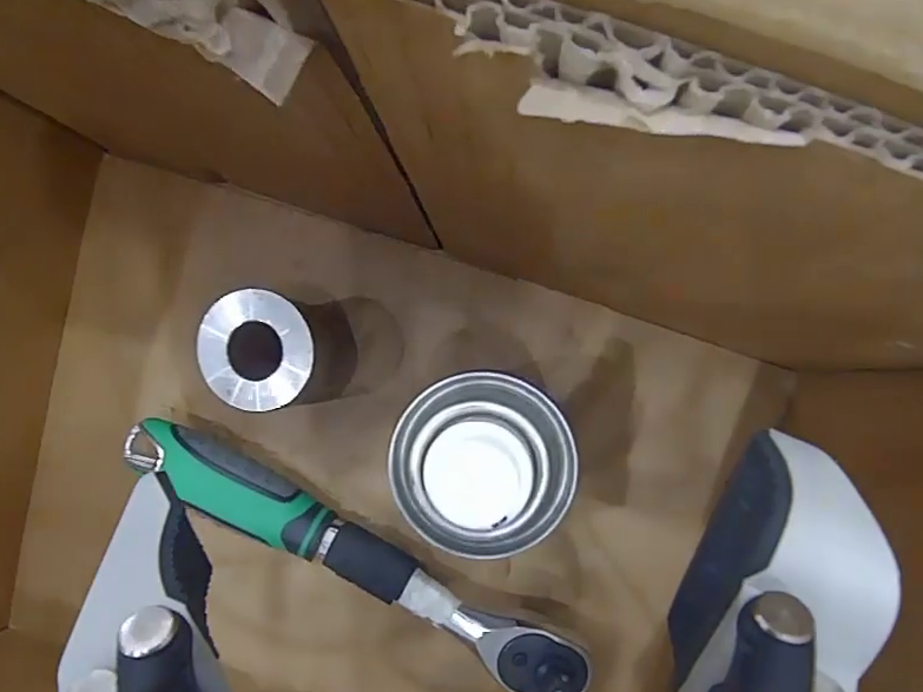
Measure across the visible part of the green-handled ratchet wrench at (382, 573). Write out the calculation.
Physical size: about 20.3 cm
Endpoints: (131, 429), (585, 690)
Apparent size = sqrt((585 - 131)^2 + (690 - 429)^2) = 524 px
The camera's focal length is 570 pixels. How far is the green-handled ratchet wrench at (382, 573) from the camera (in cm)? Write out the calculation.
Distance = focal length * physical size / apparent size = 570 * 20.3 / 524 = 22.1 cm
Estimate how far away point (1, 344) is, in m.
0.21
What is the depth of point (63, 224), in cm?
22.4
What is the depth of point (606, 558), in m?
0.23
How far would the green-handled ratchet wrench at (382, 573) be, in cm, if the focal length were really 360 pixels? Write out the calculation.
Distance = focal length * physical size / apparent size = 360 * 20.3 / 524 = 13.9 cm
